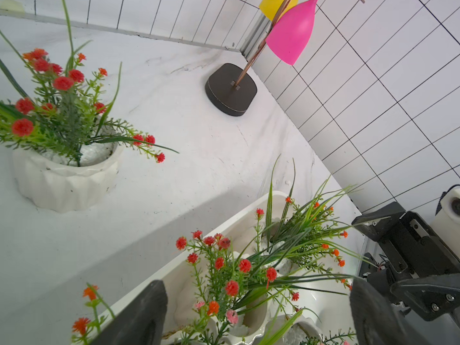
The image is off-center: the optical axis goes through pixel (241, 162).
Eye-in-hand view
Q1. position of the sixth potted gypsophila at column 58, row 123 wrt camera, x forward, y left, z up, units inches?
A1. (6.5, 5.8, 1.2)

